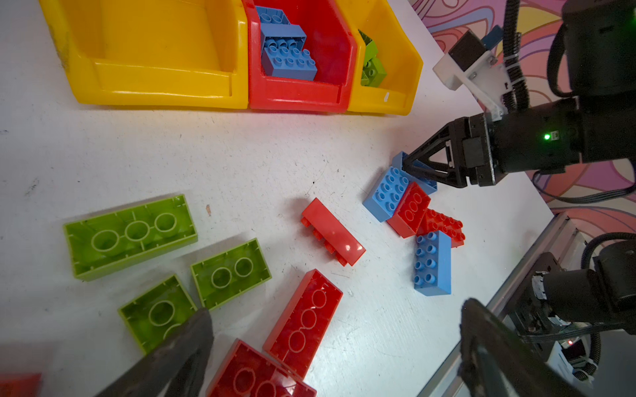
Tell me whether the green brick near x=116, y=240 is left or right of the red lego near x=341, y=243 in the image.
left
is the green brick near x=116, y=240 too wide for a gripper opening of 3 inches? (Y/N)
N
